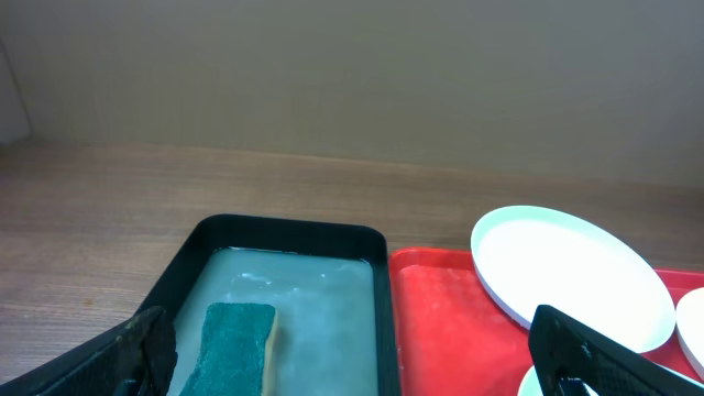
direction to move the plate at (551, 260) to reach the green sponge, left or right: left
Gripper direction (vertical, image) to get closer to the green sponge: down.
Distance to the camera of the green sponge, compared with the plate at (551, 260): closer.
Vertical direction in the photo, the plate at (551, 260) to the green sponge: down.
